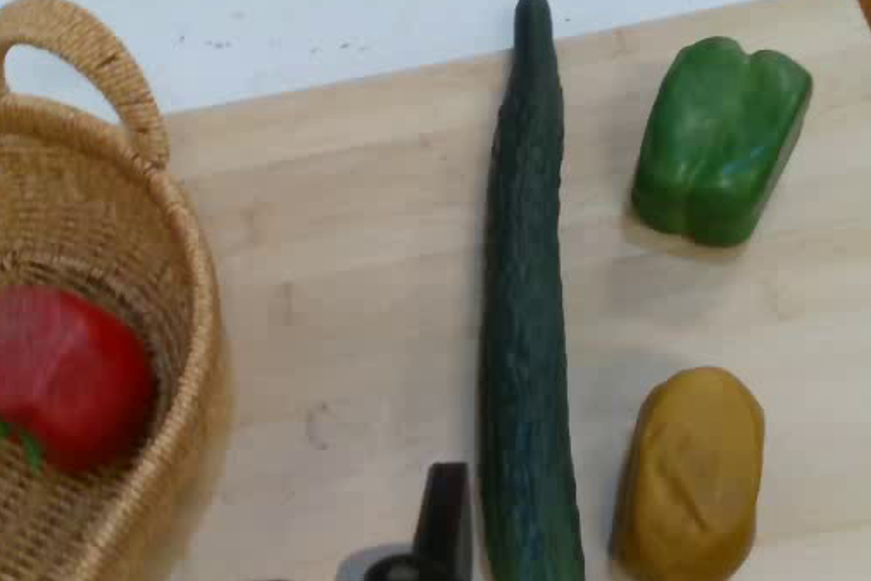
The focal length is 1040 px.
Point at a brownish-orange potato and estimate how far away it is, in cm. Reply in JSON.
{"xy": [692, 483], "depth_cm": 39.2}
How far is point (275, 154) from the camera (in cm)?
55.0
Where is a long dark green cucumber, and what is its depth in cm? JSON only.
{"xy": [528, 314], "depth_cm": 45.0}
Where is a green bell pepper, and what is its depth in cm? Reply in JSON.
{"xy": [721, 137], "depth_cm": 45.3}
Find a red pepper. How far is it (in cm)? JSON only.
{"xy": [52, 376], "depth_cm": 41.5}
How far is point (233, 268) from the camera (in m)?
0.518
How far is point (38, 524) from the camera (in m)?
0.462
